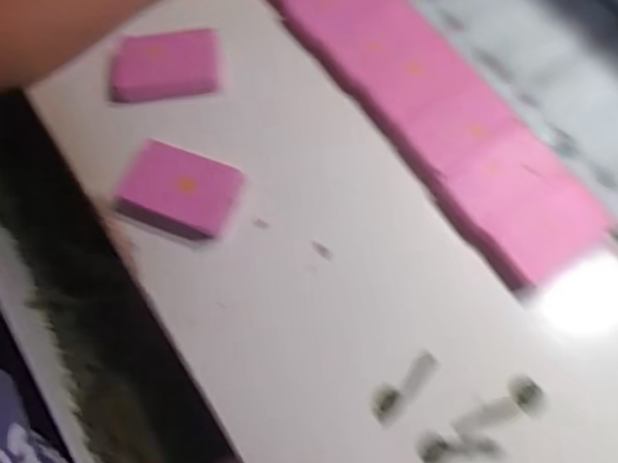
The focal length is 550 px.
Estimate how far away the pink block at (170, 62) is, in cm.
39.1
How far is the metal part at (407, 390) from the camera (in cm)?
32.0
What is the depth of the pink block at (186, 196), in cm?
35.8
